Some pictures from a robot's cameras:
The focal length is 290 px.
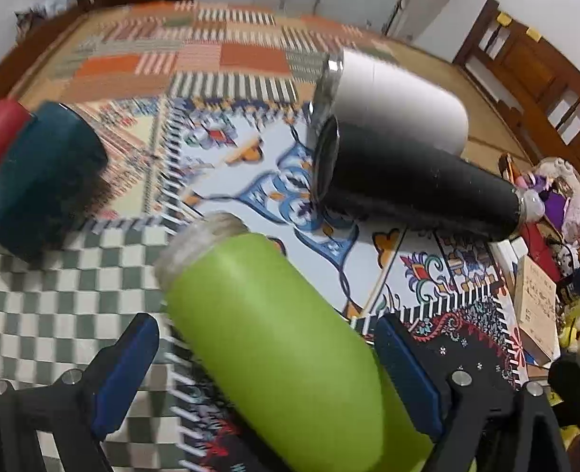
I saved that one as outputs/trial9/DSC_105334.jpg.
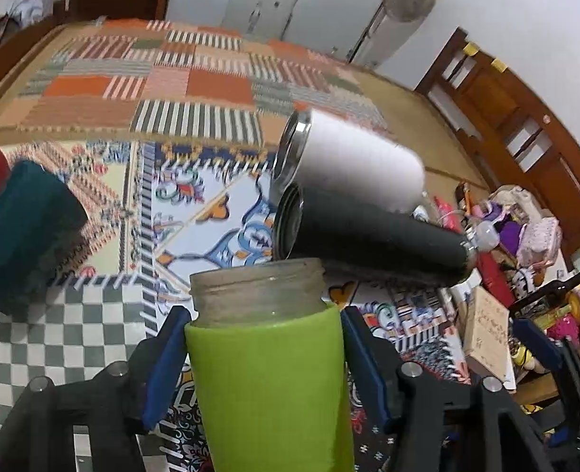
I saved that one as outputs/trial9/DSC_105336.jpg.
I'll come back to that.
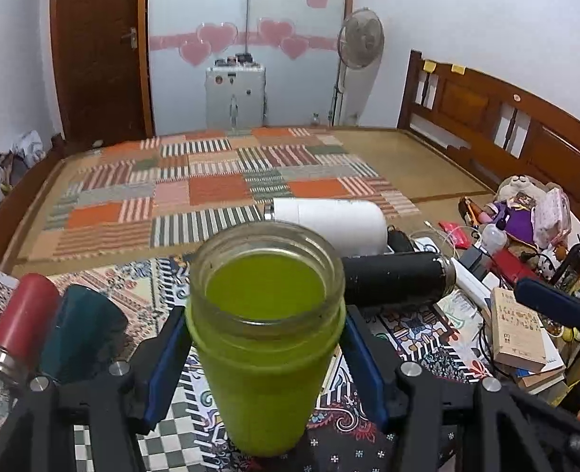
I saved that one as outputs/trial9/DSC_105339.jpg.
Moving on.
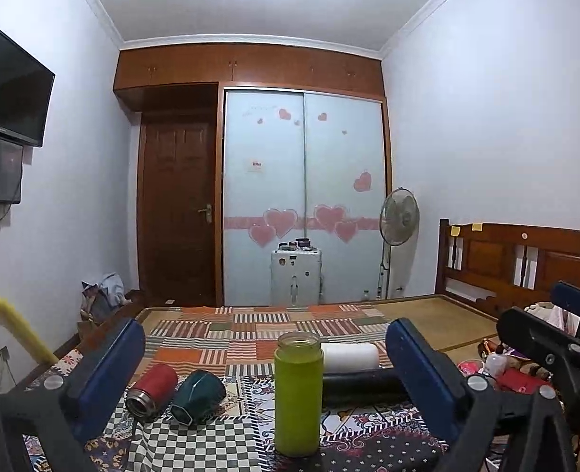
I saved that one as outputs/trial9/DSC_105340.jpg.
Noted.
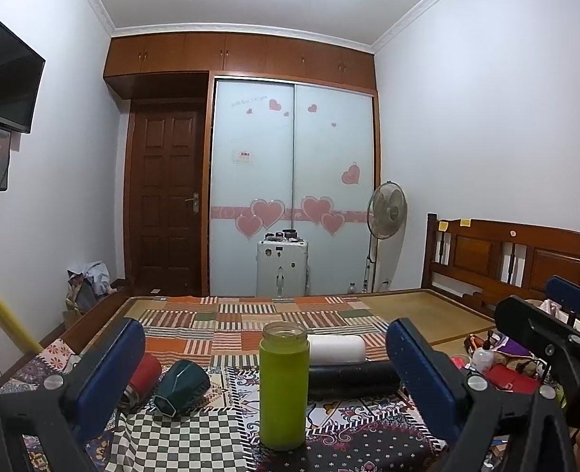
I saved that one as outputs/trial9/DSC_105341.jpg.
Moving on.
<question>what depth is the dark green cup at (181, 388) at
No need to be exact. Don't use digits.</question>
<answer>thirty-eight centimetres</answer>
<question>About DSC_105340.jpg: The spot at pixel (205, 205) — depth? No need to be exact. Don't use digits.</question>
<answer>two hundred ninety centimetres</answer>
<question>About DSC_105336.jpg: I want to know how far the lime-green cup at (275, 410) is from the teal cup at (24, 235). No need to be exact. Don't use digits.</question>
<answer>sixteen centimetres</answer>
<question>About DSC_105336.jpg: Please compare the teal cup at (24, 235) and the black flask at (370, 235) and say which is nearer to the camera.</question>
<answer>the teal cup</answer>
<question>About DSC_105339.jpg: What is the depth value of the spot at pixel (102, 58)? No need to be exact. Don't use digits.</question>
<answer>one hundred seventy-nine centimetres</answer>
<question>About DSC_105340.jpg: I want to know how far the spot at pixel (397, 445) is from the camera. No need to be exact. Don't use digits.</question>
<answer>thirty-three centimetres</answer>
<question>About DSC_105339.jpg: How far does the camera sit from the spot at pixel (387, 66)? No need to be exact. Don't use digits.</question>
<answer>one hundred sixty-four centimetres</answer>
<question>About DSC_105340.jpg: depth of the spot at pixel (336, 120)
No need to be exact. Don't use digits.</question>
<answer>two hundred forty-seven centimetres</answer>
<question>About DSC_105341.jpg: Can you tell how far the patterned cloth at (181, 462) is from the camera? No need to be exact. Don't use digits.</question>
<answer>twenty-seven centimetres</answer>
